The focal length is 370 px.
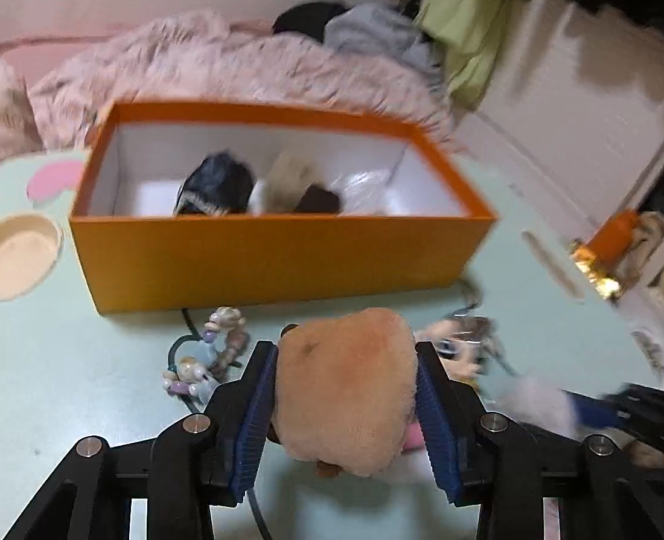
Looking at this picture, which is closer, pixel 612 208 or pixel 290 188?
pixel 290 188

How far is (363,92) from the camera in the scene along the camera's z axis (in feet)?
2.89

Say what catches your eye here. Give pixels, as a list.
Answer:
- tan plush (347, 385)
- mint table (12, 385)

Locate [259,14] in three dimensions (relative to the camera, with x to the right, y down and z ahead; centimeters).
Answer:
(-27.2, -92.5, 110.5)

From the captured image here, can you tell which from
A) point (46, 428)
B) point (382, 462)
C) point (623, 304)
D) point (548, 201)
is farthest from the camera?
point (548, 201)

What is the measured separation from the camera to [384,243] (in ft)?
0.65

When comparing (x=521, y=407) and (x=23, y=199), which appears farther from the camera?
(x=23, y=199)

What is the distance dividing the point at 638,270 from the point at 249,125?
787 mm

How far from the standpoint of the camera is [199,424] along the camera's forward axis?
74 mm

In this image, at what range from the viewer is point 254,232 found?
16.3cm

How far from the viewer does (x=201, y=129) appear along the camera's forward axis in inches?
9.41

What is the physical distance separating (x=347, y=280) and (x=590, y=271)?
2.118ft

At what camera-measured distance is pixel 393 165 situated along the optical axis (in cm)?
31.7

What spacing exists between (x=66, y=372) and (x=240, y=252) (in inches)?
4.40

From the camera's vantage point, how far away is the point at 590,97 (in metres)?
0.65

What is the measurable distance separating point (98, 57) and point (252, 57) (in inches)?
16.46

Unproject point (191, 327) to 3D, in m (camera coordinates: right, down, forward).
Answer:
(-0.075, 0.031, 0.188)

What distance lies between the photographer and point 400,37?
103.1 centimetres
